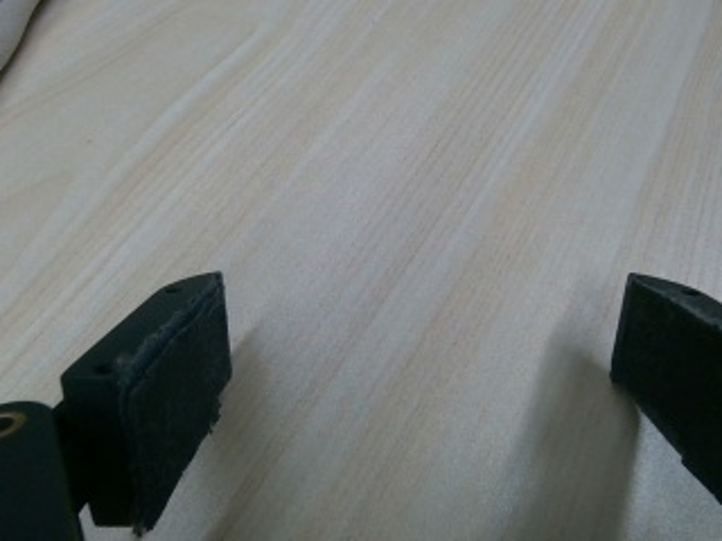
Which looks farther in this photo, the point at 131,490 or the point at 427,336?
the point at 427,336

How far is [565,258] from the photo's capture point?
115 mm

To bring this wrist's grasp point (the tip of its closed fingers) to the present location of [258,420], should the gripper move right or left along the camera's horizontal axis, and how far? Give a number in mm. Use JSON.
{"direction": "left", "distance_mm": 34}

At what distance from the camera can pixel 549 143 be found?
0.13m

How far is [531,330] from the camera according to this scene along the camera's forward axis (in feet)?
0.35

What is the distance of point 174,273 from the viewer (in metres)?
0.12

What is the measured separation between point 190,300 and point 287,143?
0.227ft

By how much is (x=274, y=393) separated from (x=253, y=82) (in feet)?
0.30

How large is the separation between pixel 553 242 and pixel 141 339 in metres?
0.09

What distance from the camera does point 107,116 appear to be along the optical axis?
14.0cm

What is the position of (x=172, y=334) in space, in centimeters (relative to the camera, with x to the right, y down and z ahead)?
(-2.7, 0.9, 7.0)

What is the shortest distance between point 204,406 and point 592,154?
114 millimetres

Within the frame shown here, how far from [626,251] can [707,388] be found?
5.3 cm

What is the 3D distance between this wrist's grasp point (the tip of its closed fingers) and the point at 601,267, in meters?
0.04

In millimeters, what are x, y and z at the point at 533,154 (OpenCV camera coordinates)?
(46, -31, 130)

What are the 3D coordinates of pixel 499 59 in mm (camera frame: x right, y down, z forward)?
(43, -65, 148)

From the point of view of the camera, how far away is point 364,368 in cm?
10.4

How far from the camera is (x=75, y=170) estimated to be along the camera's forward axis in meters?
0.13

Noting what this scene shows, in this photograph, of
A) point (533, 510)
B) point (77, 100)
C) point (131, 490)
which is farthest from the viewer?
point (77, 100)

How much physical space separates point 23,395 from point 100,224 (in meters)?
0.04

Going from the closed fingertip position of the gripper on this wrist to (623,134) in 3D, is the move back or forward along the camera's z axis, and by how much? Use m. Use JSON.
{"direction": "forward", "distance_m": 0.019}

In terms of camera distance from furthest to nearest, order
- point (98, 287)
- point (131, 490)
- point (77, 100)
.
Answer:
point (77, 100), point (98, 287), point (131, 490)

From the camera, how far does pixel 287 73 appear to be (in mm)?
147

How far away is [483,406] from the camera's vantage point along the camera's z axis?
9.9 cm

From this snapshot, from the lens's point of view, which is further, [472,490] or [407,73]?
[407,73]

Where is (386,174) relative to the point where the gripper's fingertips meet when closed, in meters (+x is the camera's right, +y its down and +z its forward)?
(-0.007, -0.033, 0.015)
